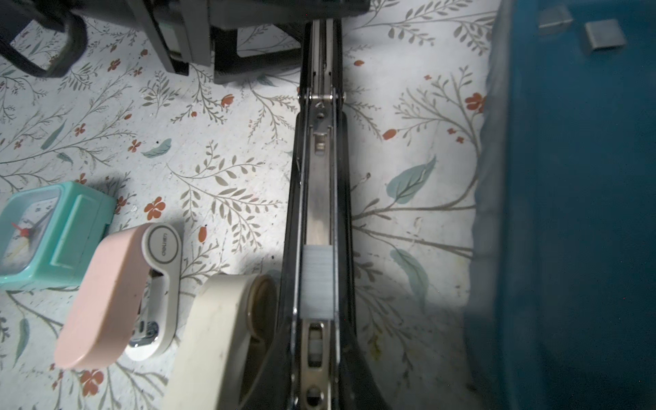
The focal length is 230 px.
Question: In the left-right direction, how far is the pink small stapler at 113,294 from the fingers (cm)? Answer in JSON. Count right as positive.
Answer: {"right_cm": -9.1}

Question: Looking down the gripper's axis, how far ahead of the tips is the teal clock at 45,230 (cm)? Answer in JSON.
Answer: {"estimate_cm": 5.7}

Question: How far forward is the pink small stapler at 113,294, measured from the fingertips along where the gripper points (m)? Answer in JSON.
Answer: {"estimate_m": 0.015}

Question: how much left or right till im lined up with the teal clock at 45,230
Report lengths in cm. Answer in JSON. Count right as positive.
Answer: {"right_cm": -16.2}

